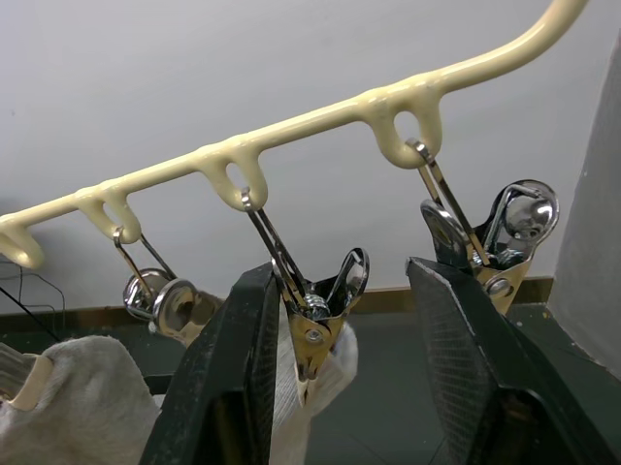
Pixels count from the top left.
Input: I'd like the distance from the camera to the spot at x=588, y=171. (in cm)
Output: 72.5 centimeters
Input: I'd like the distance from the camera to the spot at x=600, y=154. (in cm)
Output: 69.5 centimeters
Input: I'd like the distance from the camera to the spot at x=484, y=319. (in cm)
Output: 7.0 centimeters
Input: I'd like the distance from the camera to the spot at x=418, y=282. (in cm)
Output: 9.6 centimeters
Input: I'd like the distance from the camera to the spot at x=422, y=103. (in cm)
Output: 8.9 centimeters
Input: I'd like the distance from the camera to the spot at x=566, y=18. (in cm)
Output: 7.7 centimeters
Input: distance from camera to the spot at x=477, y=327, in cm?
Output: 6.8 centimeters
